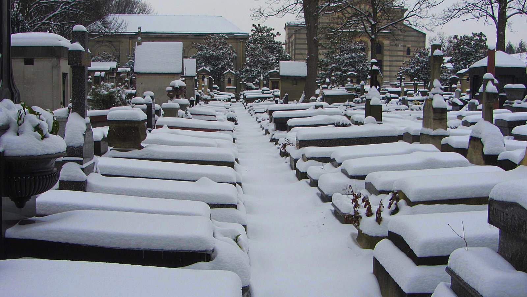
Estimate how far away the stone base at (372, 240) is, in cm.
484.8
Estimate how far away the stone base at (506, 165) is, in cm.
689.8
